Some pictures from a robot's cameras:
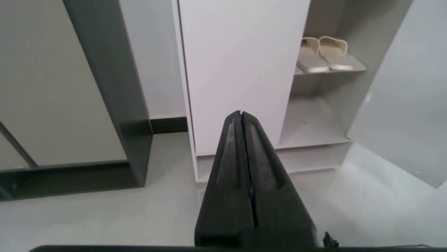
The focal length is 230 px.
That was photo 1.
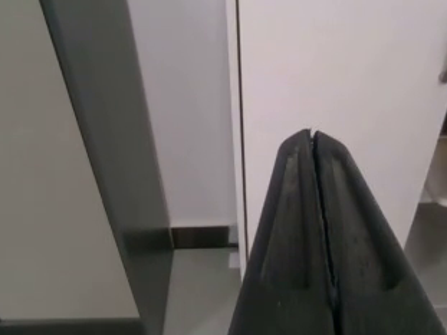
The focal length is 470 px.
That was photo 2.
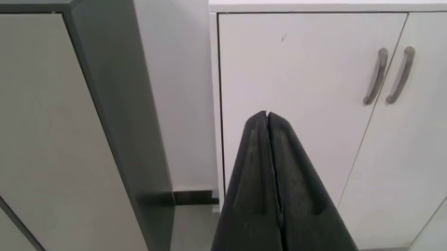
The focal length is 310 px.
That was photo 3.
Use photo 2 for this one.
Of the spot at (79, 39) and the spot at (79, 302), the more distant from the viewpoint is the spot at (79, 302).
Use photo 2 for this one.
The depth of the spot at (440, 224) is 37.0 inches.
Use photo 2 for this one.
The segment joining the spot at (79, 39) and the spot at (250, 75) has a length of 7.7 inches.
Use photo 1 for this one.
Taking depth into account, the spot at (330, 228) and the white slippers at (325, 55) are 19.4 inches apart.
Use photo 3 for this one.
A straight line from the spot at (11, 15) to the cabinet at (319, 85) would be 15.9 inches long.
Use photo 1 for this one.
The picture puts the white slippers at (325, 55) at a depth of 24.9 inches.
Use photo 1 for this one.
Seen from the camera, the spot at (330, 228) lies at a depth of 25.9 inches.
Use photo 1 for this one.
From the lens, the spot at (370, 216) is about 27.0 inches away.
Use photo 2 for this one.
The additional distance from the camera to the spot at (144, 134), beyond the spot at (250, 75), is 13.9 inches.
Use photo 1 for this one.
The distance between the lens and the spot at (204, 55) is 18.2 inches.
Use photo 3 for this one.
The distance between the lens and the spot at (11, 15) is 15.0 inches.
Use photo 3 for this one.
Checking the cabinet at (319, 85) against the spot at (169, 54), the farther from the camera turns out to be the spot at (169, 54).
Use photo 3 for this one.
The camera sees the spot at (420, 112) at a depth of 18.9 inches.
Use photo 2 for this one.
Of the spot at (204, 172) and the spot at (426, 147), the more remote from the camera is the spot at (204, 172).
